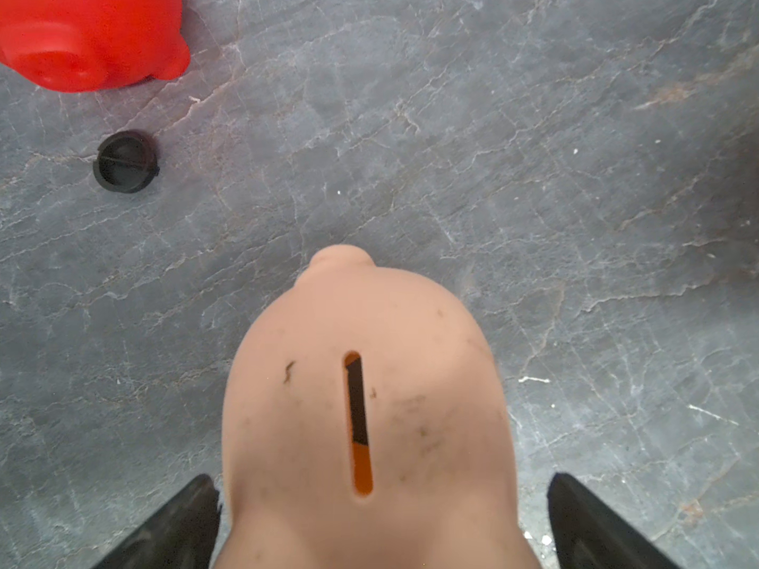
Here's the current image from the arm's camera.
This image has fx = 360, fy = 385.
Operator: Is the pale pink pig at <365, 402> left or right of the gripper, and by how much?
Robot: left 0.4 centimetres
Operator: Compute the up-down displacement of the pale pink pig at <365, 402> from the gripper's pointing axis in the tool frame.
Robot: up 2.3 centimetres
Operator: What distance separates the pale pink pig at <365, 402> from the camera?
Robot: approx. 8.9 centimetres
